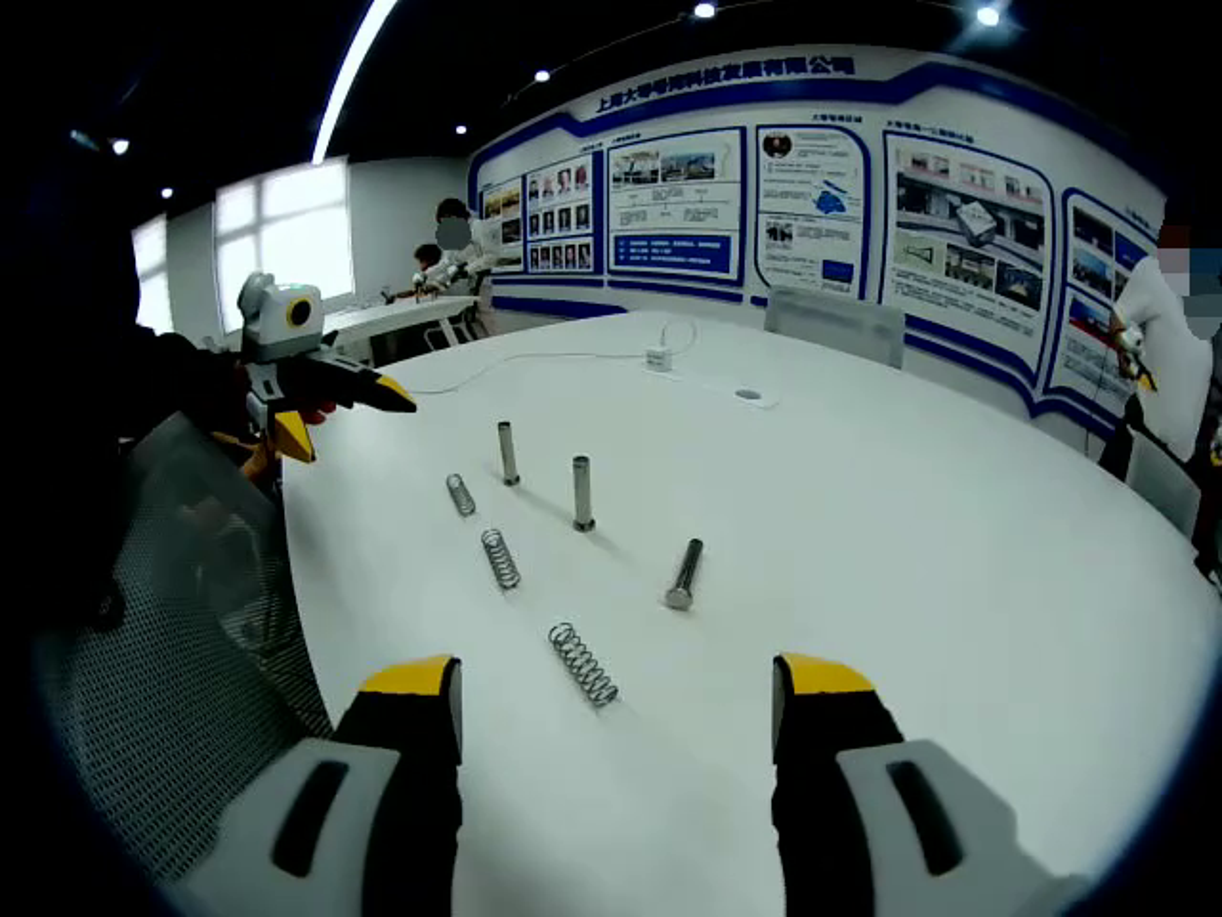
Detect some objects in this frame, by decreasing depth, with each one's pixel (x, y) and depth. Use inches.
information board: [501, 205]; 132.6 in
information board: [560, 195]; 111.0 in
information board: [674, 203]; 86.1 in
information board: [812, 182]; 60.6 in
gray mesh chair: [875, 333]; 36.8 in
white power strip: [739, 392]; 23.1 in
metal bolt: [510, 476]; 14.1 in
metal spring: [461, 495]; 13.2 in
metal bolt: [585, 520]; 11.9 in
metal spring: [503, 564]; 10.3 in
metal bolt: [680, 597]; 9.2 in
metal spring: [600, 690]; 7.1 in

